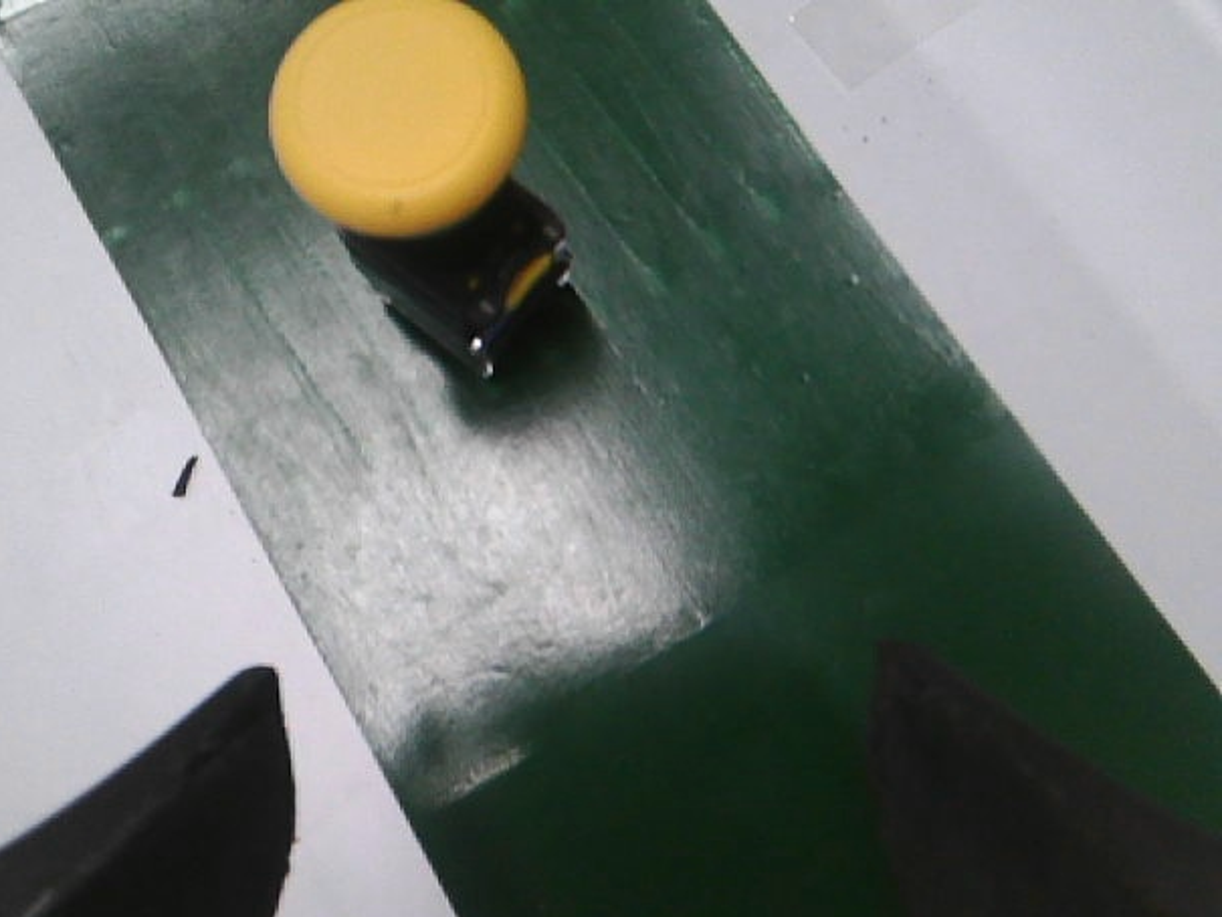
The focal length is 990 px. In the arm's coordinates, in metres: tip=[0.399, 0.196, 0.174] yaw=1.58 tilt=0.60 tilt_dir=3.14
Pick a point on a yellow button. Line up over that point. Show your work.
Yellow button: at (398, 99)
Going straight down, the gripper lands at: (589, 724)
Offset right in the picture ≈ -0.026 m
Offset up in the picture ≈ 0.089 m
Picture right, in the arm's axes = (cos(yaw), sin(yaw)) = (cos(1.58), sin(1.58)) = (-0.009, 1.000)
Picture up, in the arm's axes = (-sin(yaw), cos(yaw)) = (-1.000, -0.009)
Move = offset right * picture right + offset up * picture up = -0.026 * (-0.009, 1.000) + 0.089 * (-1.000, -0.009) = (-0.089, -0.027) m
Goal = tip + move = (0.399, 0.196) + (-0.089, -0.027) = (0.310, 0.169) m
Length of the move = sqrt((-0.089)^2 + (-0.027)^2) = 0.093 m
Already lined up (within 0.02 m)? 0.093 >= 0.02, so no
